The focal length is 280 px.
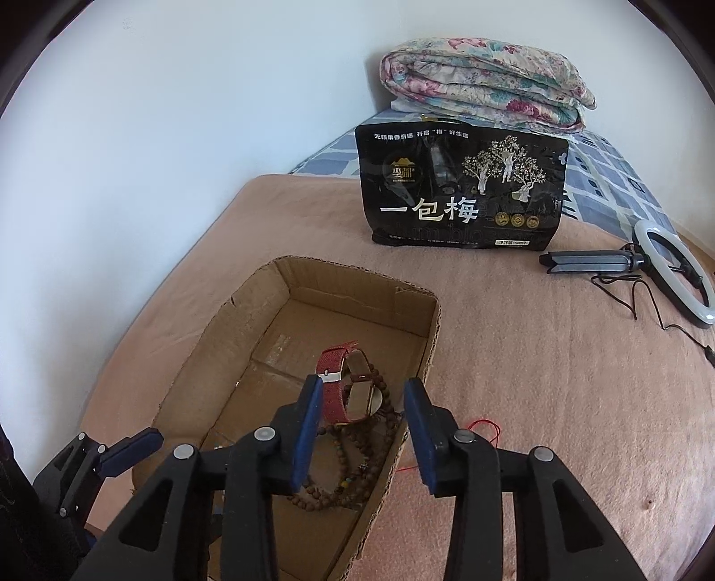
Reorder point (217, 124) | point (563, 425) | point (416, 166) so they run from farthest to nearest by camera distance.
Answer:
point (217, 124) > point (416, 166) > point (563, 425)

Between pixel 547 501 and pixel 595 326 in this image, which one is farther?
pixel 595 326

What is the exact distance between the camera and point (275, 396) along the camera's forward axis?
0.230 m

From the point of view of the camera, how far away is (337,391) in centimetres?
16.5

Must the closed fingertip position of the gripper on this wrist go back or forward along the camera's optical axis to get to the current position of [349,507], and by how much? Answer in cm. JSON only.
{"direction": "forward", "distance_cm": 3.6}

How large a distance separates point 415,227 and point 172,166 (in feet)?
1.276

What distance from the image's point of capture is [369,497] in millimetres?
166

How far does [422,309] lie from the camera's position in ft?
0.710

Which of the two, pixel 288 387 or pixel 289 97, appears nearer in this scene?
pixel 288 387

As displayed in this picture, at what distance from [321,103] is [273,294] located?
0.615 m

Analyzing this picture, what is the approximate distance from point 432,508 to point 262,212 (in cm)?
46.4

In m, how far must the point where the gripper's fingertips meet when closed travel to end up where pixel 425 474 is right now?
0.063

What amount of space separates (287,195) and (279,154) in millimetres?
183

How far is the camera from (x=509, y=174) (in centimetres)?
23.6

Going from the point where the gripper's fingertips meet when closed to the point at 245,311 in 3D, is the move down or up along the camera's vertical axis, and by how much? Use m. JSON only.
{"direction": "up", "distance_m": 0.036}

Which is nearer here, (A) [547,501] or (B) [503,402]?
(A) [547,501]

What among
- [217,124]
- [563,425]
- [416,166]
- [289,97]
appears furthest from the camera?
[289,97]

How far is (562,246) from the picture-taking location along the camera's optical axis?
291mm

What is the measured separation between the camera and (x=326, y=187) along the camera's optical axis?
0.435 metres

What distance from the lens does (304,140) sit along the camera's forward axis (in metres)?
0.580

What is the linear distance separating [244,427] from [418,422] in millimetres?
191

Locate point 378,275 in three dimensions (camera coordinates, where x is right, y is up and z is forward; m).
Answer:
(0.015, 0.028, 0.218)

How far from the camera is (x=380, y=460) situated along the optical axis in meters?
0.183

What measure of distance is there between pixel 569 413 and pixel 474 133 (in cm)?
28.0

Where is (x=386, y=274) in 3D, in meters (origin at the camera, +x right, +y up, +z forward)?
(0.030, 0.041, 0.307)

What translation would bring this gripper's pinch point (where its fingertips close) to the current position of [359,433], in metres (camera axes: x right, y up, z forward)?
(-0.001, -0.060, 0.072)

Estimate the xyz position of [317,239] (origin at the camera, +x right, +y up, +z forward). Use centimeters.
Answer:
(-5.8, 9.5, 35.9)
